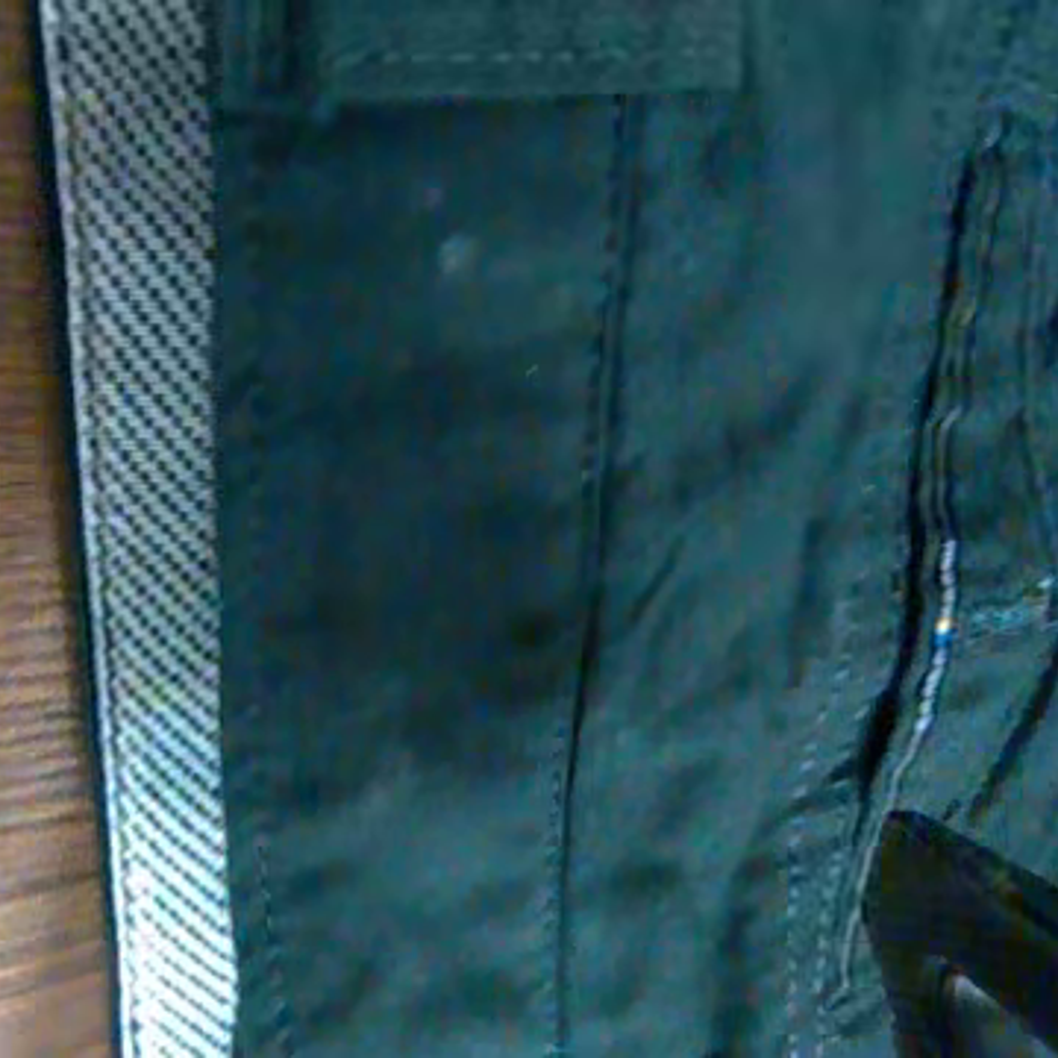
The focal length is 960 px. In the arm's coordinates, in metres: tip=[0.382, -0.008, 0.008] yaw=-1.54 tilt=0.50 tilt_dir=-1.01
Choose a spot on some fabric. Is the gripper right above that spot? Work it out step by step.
Fabric: at (786, 377)
Going straight down, the gripper lands at: (326, 772)
Offset right in the picture ≈ 0.075 m
Offset up in the picture ≈ 0.046 m
Picture right, in the arm's axes = (cos(yaw), sin(yaw)) = (cos(-1.54), sin(-1.54)) = (0.031, -1.000)
Picture up, in the arm's axes = (-sin(yaw), cos(yaw)) = (1.000, 0.031)
Move = offset right · picture right + offset up · picture up = 0.075 · (0.031, -1.000) + 0.046 · (1.000, 0.031) = (0.048, -0.074) m
Goal = tip + move = (0.382, -0.008) + (0.048, -0.074) = (0.430, -0.082) m
Length of the move = √(0.048² + (-0.074)²) = 0.088 m
Lined up (within 0.02 m)? 0.088 ≥ 0.02, so no
